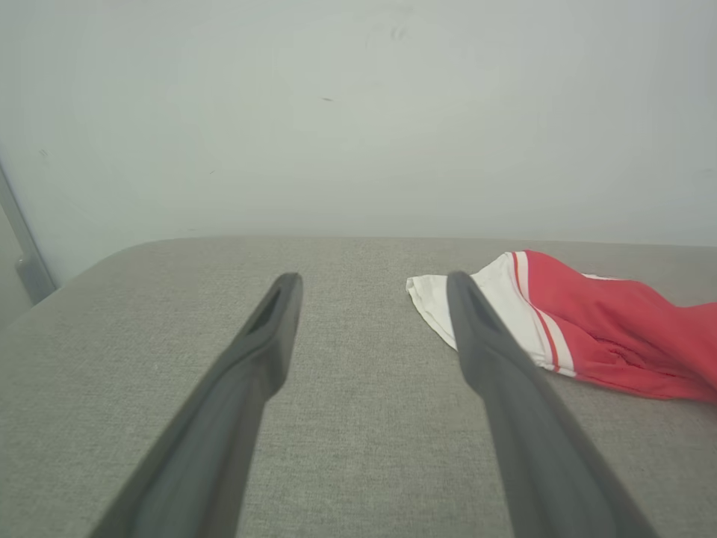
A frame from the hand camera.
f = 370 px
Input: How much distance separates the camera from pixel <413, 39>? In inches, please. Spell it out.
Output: twenty inches
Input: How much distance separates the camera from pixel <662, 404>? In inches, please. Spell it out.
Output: nine inches
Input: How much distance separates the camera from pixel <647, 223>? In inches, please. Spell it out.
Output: twenty-four inches
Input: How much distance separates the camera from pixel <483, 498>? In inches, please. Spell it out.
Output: eight inches
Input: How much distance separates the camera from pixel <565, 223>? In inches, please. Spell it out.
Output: twenty-five inches
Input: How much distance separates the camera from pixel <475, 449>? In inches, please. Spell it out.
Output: nine inches
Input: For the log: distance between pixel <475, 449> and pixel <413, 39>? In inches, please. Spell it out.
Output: twenty-one inches
